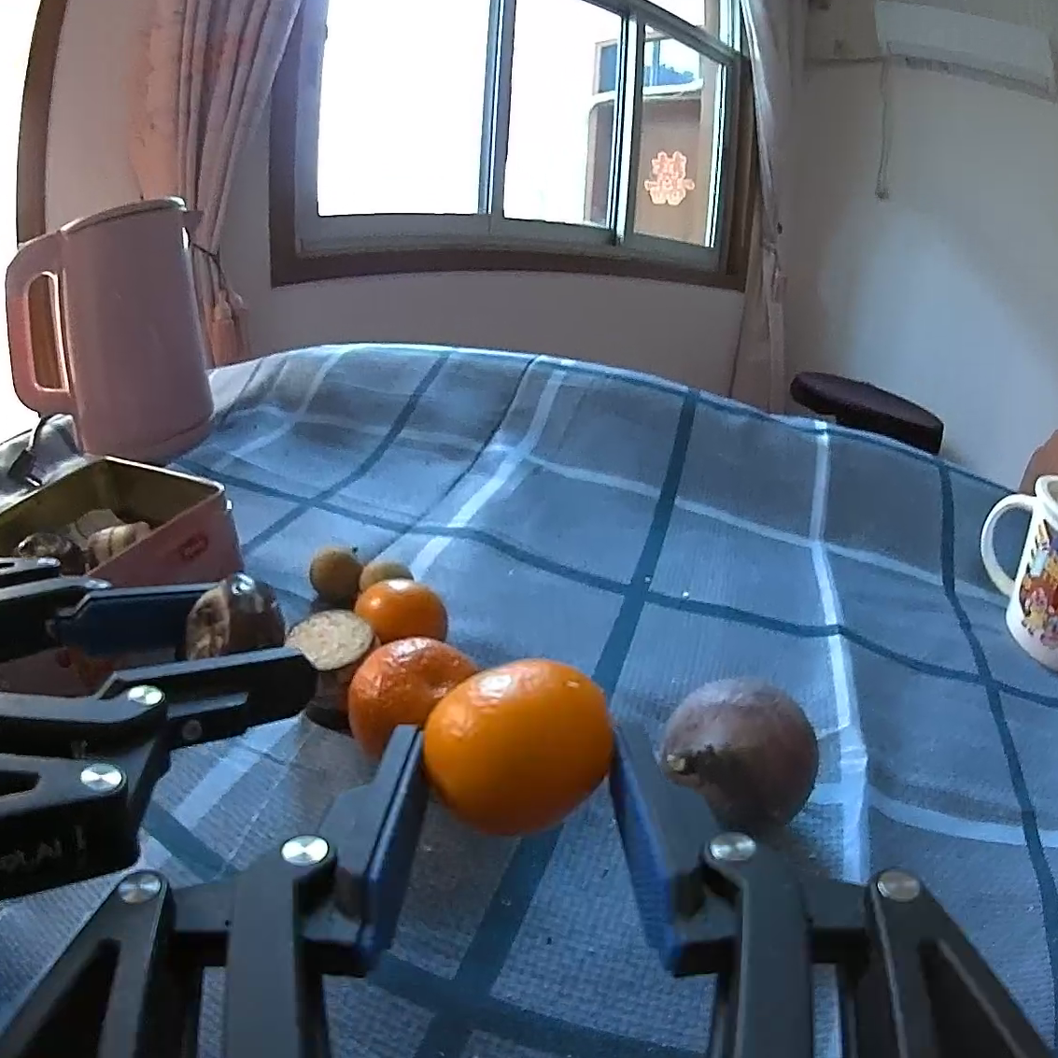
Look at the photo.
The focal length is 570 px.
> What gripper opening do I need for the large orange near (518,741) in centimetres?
3.7
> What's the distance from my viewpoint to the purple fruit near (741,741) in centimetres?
14.1
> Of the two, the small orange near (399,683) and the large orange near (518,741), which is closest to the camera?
large orange
